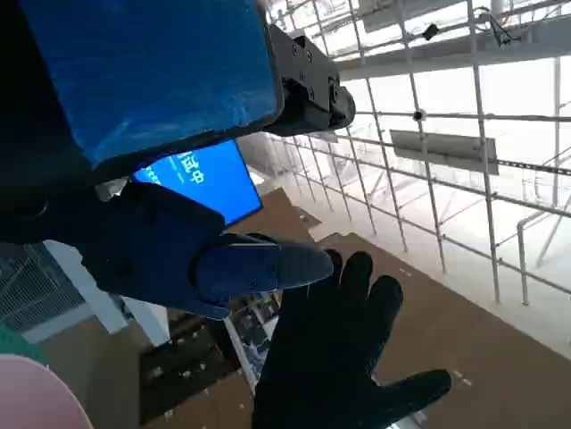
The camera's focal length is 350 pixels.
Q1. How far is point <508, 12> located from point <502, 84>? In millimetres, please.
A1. 524 millimetres

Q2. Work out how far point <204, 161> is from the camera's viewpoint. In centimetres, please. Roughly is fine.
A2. 118 centimetres

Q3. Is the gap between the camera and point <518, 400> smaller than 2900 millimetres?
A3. Yes

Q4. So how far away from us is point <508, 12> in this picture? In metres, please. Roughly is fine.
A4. 2.11 metres

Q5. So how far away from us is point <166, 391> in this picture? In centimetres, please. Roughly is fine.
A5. 246 centimetres

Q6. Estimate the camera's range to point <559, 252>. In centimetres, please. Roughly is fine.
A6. 272 centimetres

